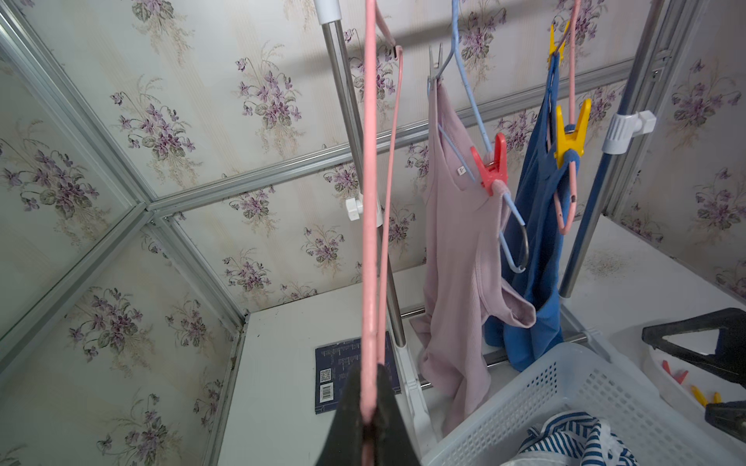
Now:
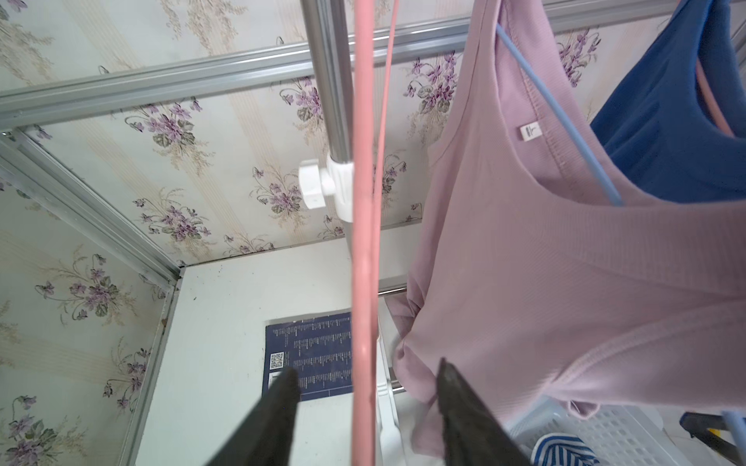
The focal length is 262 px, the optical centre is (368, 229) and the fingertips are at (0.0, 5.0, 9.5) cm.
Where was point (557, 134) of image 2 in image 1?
[472, 168]
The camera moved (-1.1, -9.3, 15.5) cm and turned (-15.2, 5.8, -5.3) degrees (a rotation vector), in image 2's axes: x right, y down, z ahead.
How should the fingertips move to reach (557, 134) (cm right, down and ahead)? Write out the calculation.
Match in image 1: (472, 168)
Lens distortion: small
Without the rotation = (472, 168) rotated by (15.2, -5.8, 5.3) degrees = (460, 102)
Disparity in x = 460 - 557 = -97 px
Pixels from centre = 460 - 368 = 92 px
Depth = (focal length · move right - pixels from centre · move ahead) / disparity = (262 · (-1.1) - 92 · 15.5) / (-97) = (-288.2 - 1426) / (-97) = -1714.2 / (-97) = 17.7 cm
Right of the camera ≈ 12.8 cm
Down from the camera ≈ -6.1 cm
Offset = (right, down, depth) - fingertips = (12.8, -6.1, 17.7) - (0.0, 5.0, 9.5) = (12.8, -11.1, 8.2) cm
Is that point where the fingertips would close? no
